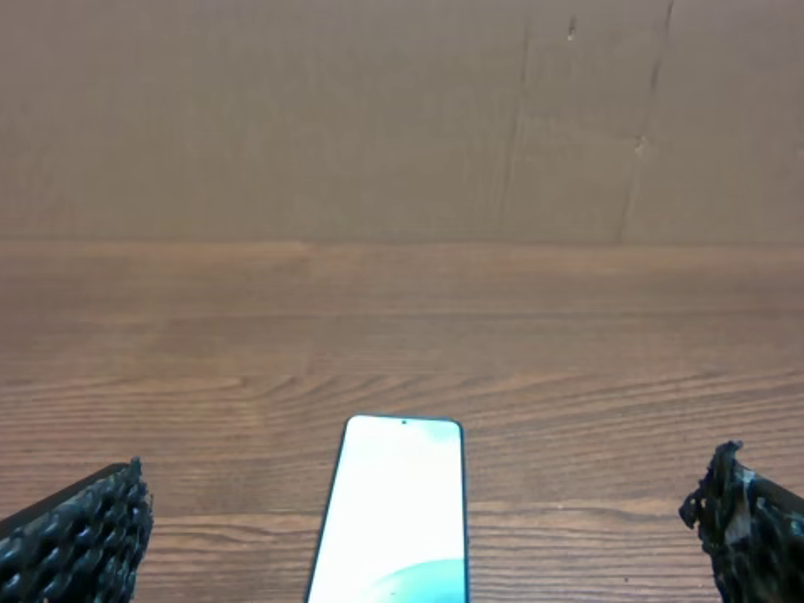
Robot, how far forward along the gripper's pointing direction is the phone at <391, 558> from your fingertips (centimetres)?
Approx. 11.2 cm.
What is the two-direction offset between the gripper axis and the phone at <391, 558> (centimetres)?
0.8 cm to the left, then 15.7 cm down.
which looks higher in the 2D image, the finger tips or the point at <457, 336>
The point at <457, 336>.
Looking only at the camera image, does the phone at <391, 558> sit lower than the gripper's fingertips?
Yes.
